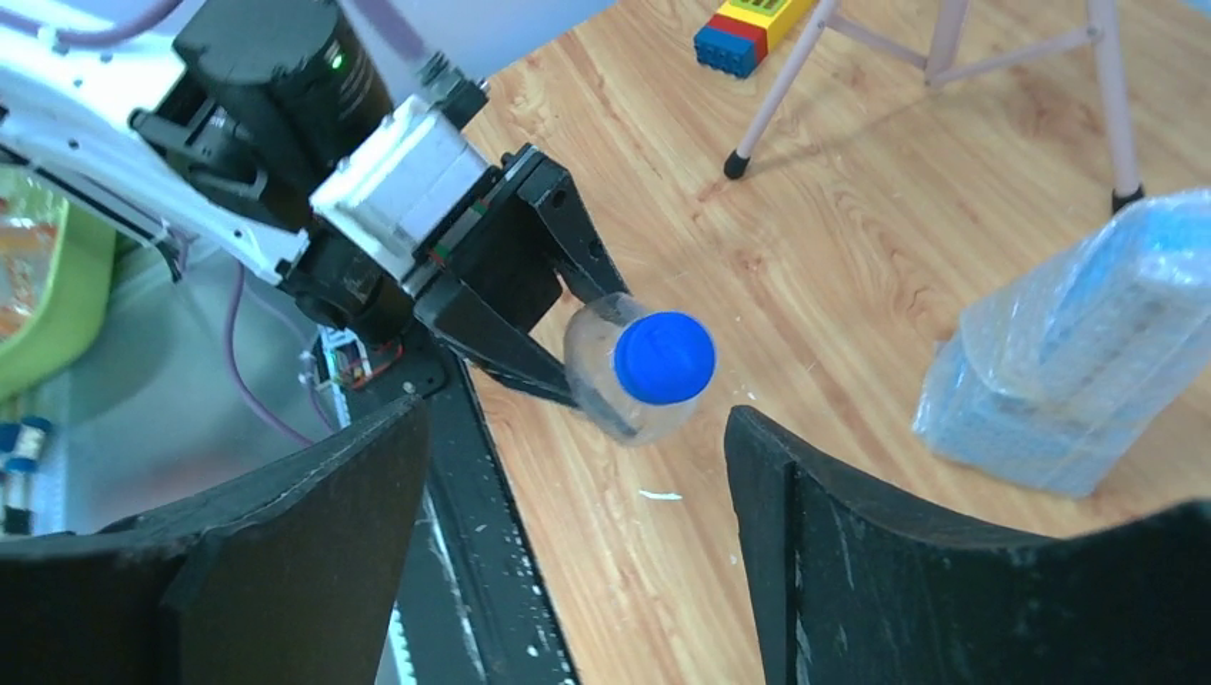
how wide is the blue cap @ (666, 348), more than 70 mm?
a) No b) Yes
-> a) No
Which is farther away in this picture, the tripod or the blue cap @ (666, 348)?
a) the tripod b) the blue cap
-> a) the tripod
